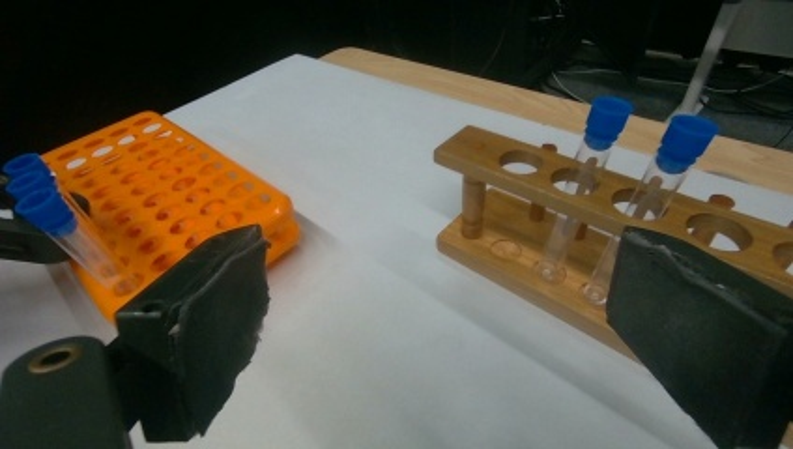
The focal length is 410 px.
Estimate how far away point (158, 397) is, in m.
0.065
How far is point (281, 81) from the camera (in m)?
0.542
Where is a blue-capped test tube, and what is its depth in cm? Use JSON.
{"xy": [610, 113], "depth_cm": 16.8}
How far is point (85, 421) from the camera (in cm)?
4.8
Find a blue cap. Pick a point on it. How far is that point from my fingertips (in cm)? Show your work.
Where the fingertips would meet: at (427, 254), depth ≈ 11.2 cm
Blue cap: at (692, 130), depth ≈ 15.2 cm
Forward = object depth - fingertip depth = 15.2 - 11.2 = 4.0 cm
Right of the fingertips ≈ 10.3 cm
Down from the fingertips ≈ -4.4 cm
Straight-line distance = sqrt(forward^2 + right^2 + down^2) = sqrt(4.0^2 + 10.3^2 + (-4.4)^2) = 11.9 cm
